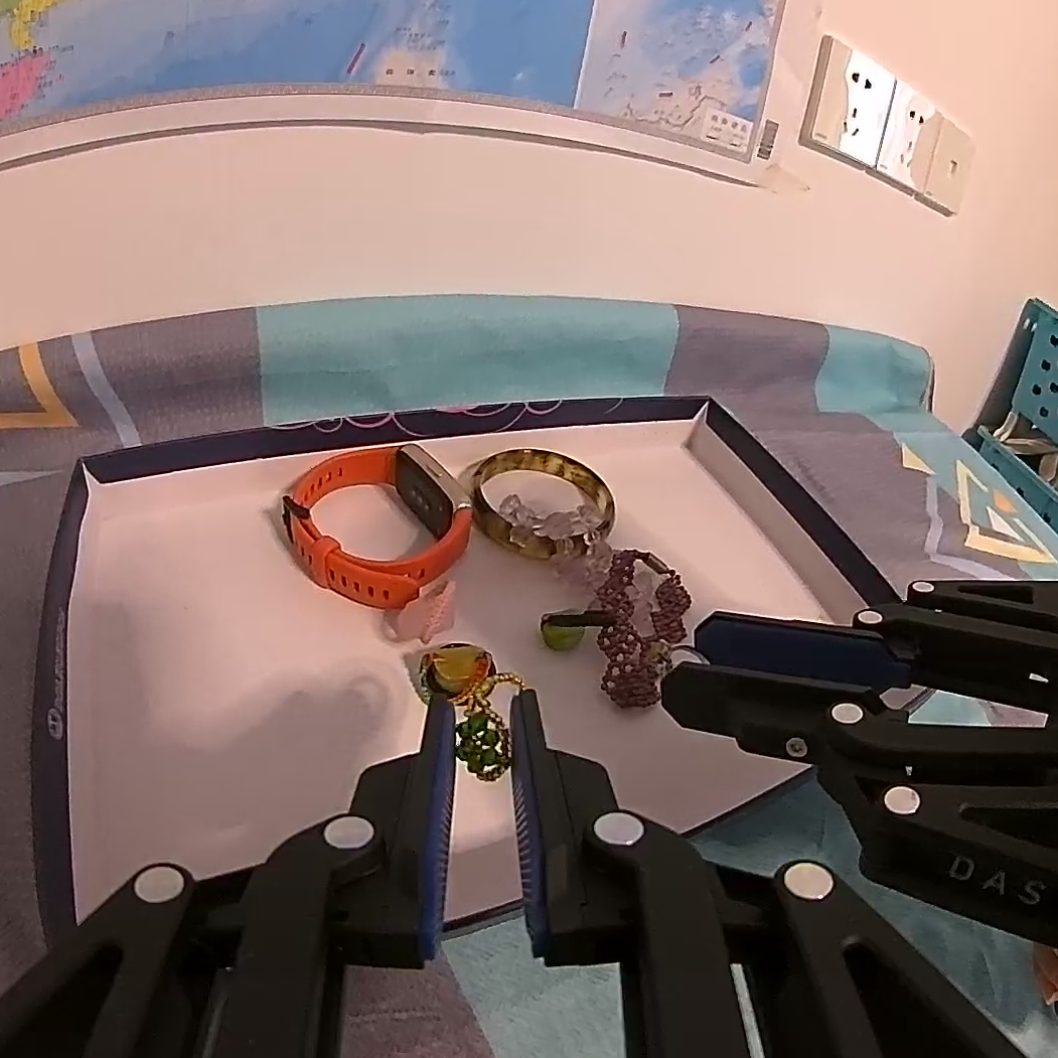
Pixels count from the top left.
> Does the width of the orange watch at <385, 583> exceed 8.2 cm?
no
